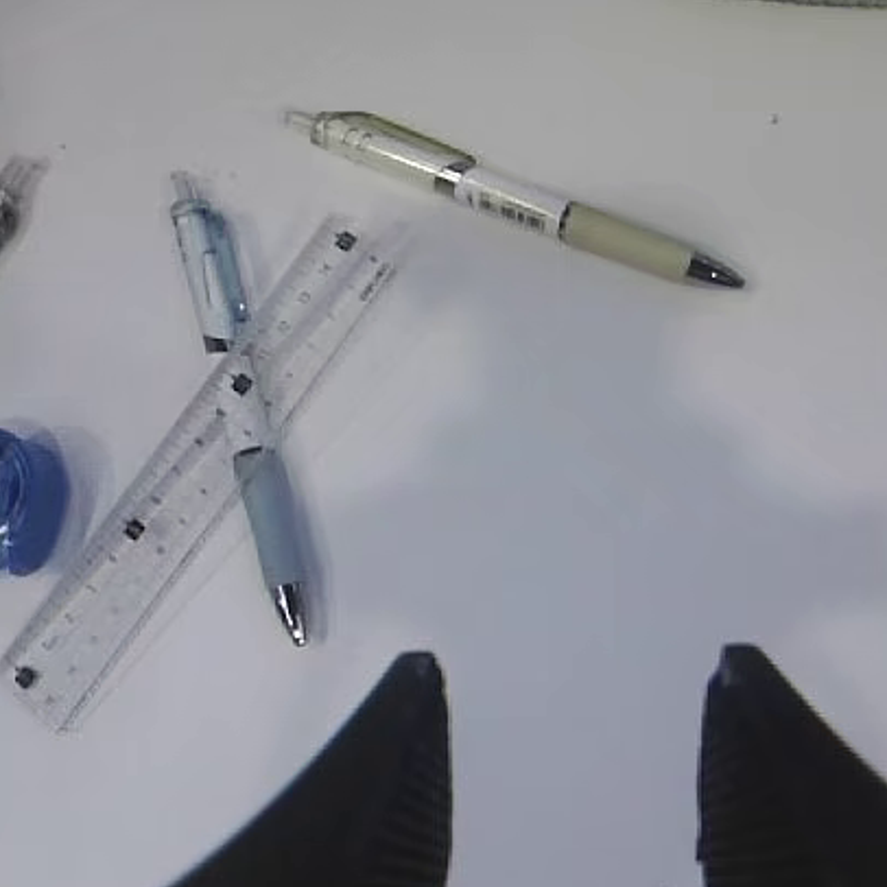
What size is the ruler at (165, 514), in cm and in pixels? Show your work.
Physical size: about 16.1 cm
Edges: (30, 707), (362, 233)
Apparent size = sqrt((362 - 30)^2 + (707 - 233)^2) = 579 px
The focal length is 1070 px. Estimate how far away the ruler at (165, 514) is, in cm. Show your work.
Depth = focal length * physical size / apparent size = 1070 * 16.1 / 579 = 29.8 cm
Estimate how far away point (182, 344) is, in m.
0.318
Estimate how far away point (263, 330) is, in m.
0.313
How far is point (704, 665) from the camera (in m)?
0.278
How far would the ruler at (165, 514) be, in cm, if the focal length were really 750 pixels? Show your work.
Depth = focal length * physical size / apparent size = 750 * 16.1 / 579 = 20.9 cm
